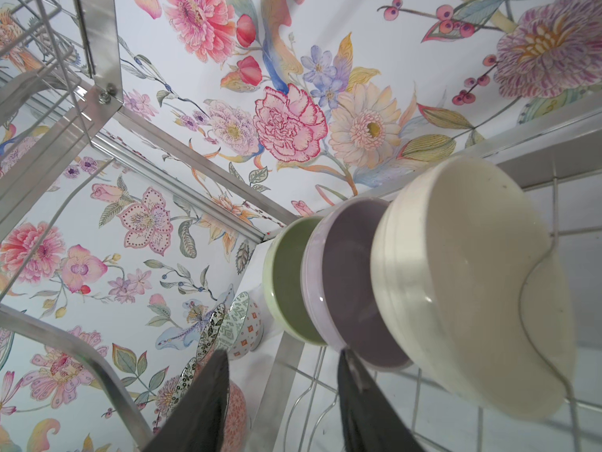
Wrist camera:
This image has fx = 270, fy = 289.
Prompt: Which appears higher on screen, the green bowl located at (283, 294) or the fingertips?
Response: The green bowl located at (283, 294).

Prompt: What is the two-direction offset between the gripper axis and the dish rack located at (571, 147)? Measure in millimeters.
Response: 176mm to the right, 47mm up.

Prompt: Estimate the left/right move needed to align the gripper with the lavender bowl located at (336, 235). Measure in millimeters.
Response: 41mm to the right.

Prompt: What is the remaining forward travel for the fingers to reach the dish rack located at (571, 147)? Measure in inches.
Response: About 3.7in.

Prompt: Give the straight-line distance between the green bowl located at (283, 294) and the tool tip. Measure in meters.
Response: About 0.141m.

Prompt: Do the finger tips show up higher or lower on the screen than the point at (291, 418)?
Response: Higher.

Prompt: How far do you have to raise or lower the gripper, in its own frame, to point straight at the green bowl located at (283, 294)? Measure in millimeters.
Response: 80mm down.

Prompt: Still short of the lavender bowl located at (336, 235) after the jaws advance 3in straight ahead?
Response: Yes.

